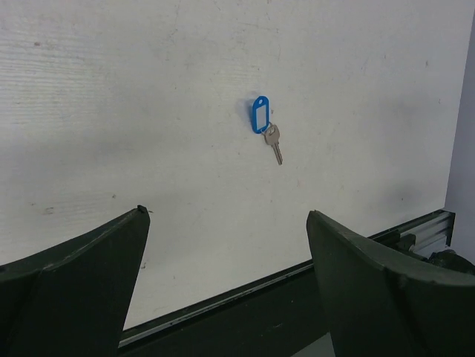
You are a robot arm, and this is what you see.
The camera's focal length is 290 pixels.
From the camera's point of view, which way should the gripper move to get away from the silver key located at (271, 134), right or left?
left
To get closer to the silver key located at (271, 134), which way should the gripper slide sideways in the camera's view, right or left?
right
